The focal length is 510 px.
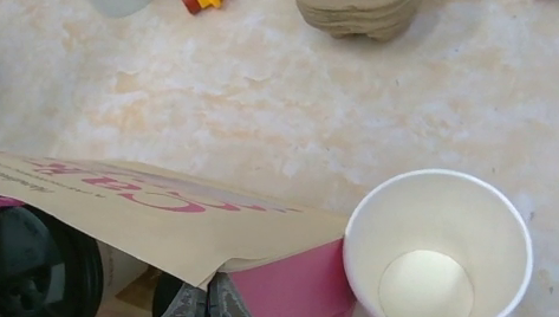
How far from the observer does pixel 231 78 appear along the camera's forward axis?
0.521m

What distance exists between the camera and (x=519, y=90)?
1.460ft

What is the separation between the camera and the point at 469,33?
1.571 ft

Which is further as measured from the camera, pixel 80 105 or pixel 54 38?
pixel 54 38

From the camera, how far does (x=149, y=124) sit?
0.521 meters

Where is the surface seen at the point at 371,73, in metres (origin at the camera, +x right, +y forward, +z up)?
(0.082, 0.485, 0.075)

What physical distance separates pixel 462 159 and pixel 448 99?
56 millimetres

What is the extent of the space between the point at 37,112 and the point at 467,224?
47.0 centimetres

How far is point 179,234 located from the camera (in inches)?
5.90

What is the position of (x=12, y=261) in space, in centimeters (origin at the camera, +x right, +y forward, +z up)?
(-14.1, 25.2, -5.4)

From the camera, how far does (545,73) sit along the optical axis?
0.446m

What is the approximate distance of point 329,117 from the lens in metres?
0.475

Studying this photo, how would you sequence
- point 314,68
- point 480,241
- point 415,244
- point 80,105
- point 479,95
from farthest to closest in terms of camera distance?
point 80,105 > point 314,68 > point 479,95 > point 415,244 > point 480,241

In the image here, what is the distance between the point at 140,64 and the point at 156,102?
0.058m

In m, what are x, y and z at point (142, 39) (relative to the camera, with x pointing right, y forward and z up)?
(-0.155, 0.575, 0.132)

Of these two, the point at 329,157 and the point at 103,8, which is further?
the point at 103,8

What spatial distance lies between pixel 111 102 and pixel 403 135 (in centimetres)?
30.4

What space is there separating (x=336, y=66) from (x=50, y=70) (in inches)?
13.28

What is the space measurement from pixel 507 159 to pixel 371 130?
0.108m

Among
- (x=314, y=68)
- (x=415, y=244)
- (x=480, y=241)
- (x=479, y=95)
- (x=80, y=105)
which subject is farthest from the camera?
(x=80, y=105)

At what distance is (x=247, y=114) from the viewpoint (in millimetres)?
497

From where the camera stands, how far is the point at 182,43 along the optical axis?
556 millimetres

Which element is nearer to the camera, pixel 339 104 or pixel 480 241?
pixel 480 241
